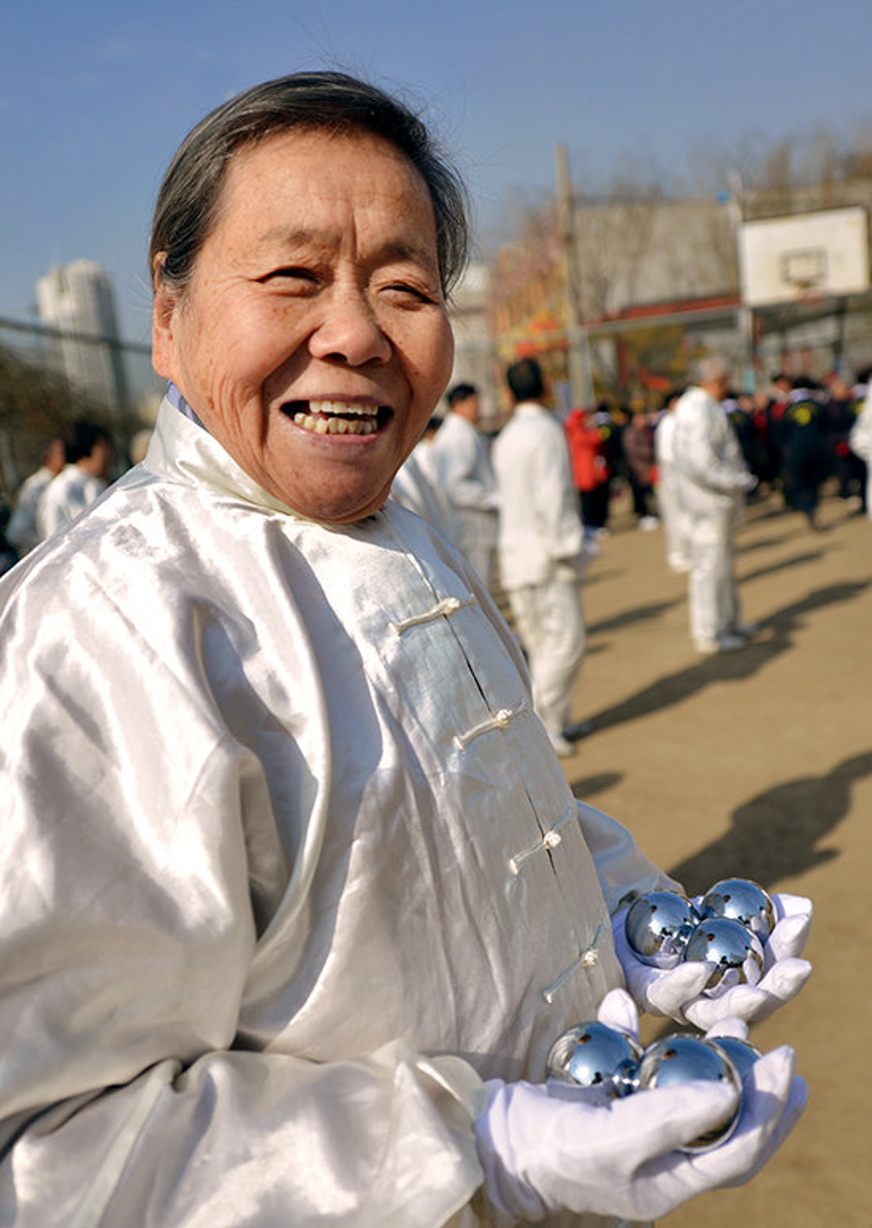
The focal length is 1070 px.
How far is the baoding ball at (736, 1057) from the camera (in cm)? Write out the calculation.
Edge pixels: (711, 1037), (744, 1079)
True size ≈ 5.0 cm
Size in pixels = √((744 - 711)² + (1079 - 1037)²) = 53 px
Distance from the camera = focal length · true size / size in pixels = 1070 · 5.0 / 53 = 100.9 cm
